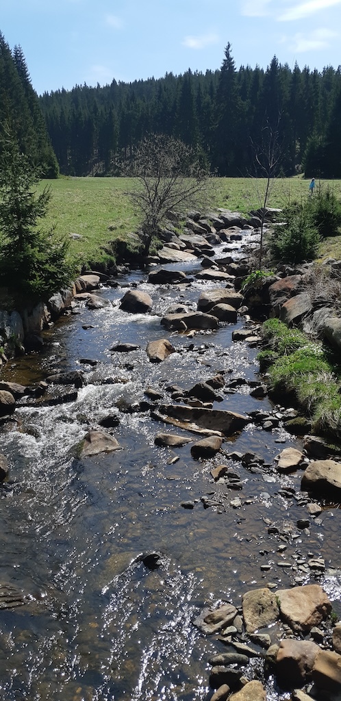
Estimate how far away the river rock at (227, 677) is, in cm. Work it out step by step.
Opposite edges: (209, 676), (241, 676)
Real span ≈ 38.2 cm
Span in the image = 241 − 209 = 32 px
Focal length ≈ 490 px
Distance = focal length × real span ÷ span in the image = 490 × 38.2 ÷ 32 = 584.9 cm
